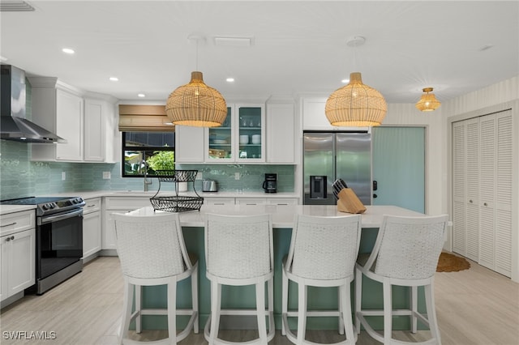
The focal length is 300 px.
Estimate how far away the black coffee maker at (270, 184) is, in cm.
473.4
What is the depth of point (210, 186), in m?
4.828
